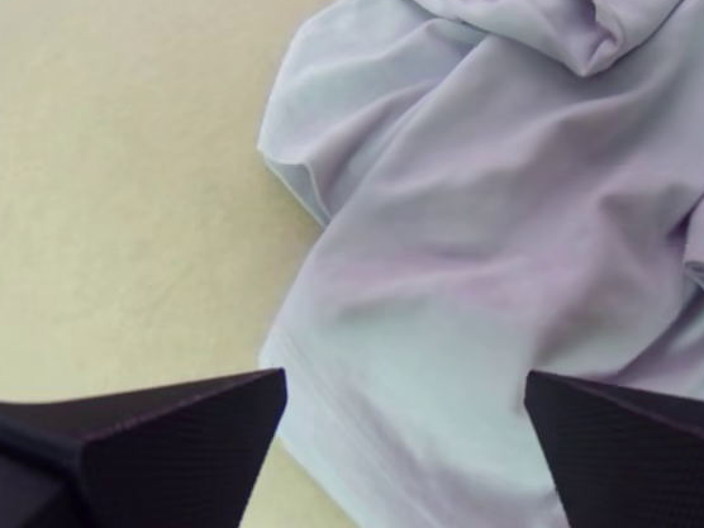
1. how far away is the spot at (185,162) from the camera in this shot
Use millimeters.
192 millimeters
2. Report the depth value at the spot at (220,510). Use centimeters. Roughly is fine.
8 centimeters
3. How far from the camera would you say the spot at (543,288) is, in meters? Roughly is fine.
0.12 meters
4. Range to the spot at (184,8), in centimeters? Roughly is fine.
22 centimeters
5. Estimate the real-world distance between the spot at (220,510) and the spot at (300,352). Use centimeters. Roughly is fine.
8 centimeters
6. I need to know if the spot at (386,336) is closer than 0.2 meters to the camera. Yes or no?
Yes
